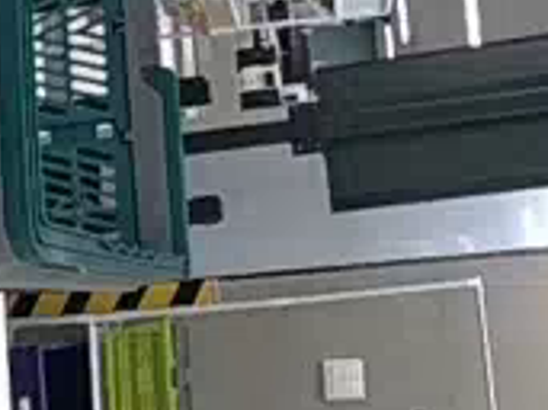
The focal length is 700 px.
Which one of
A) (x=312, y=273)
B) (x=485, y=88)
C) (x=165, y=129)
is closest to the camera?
(x=165, y=129)

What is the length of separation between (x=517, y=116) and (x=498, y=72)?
11.2 centimetres

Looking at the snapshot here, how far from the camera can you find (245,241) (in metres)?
2.277

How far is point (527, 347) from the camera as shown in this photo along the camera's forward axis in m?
2.118

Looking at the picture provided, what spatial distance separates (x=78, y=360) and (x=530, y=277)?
138.5 centimetres

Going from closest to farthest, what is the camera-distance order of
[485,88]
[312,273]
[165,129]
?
[165,129], [485,88], [312,273]

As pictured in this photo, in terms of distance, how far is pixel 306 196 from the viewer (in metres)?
2.294

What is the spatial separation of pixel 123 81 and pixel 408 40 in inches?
275.14

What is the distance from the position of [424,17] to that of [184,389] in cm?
568.0

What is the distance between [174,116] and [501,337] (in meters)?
1.793

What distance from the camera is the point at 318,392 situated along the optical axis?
216.5 cm

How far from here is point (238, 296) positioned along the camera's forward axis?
225.8 cm

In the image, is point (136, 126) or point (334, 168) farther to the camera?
point (334, 168)

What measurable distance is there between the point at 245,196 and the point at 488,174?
91.9 cm

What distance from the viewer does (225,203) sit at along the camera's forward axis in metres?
2.309

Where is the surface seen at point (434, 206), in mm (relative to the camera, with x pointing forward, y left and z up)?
(2261, -504, -9)

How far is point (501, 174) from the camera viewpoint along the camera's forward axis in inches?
62.73

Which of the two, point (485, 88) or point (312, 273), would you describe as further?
point (312, 273)

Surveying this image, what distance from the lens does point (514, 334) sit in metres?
2.129

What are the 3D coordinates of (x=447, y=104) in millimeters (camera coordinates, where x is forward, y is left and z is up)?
(1497, -356, 207)

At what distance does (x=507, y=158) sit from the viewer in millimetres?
1569

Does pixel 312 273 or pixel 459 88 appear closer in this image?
pixel 459 88

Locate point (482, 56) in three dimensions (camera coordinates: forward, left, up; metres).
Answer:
(1.604, -0.457, 0.327)
